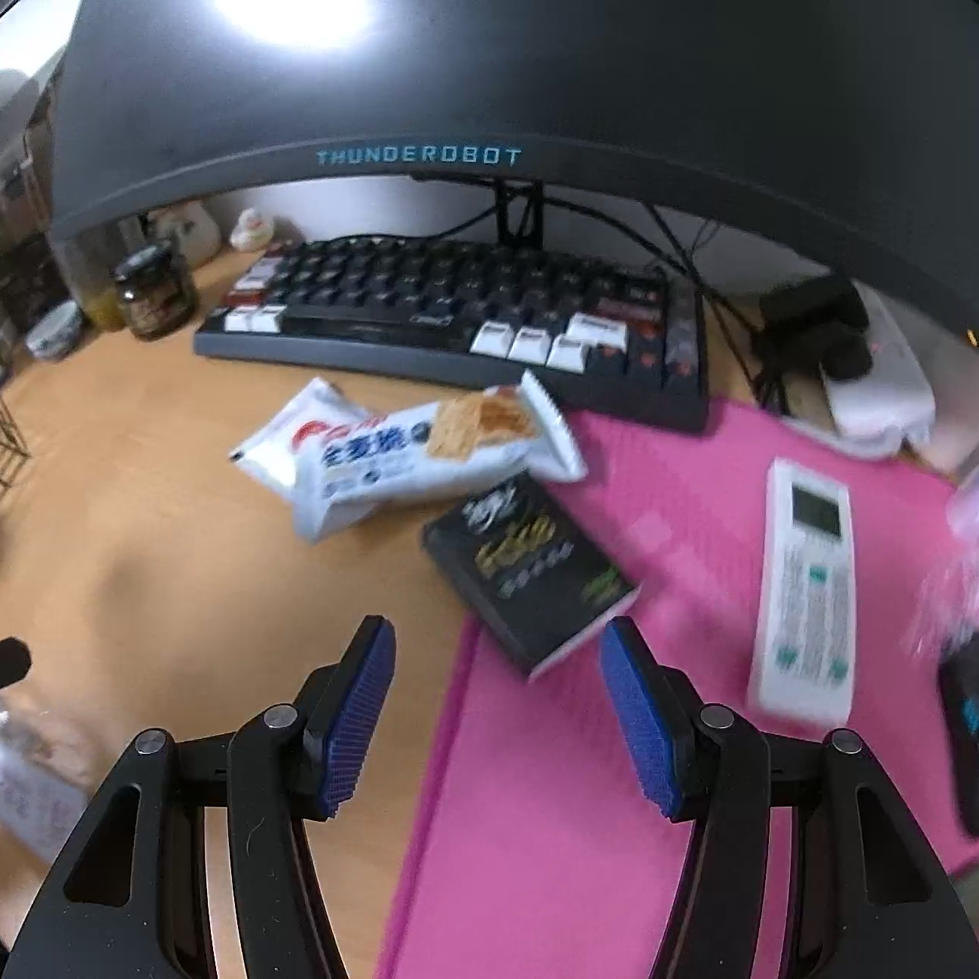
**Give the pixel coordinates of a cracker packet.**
x=415, y=460

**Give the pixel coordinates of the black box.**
x=530, y=569

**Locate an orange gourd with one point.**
no orange gourd visible

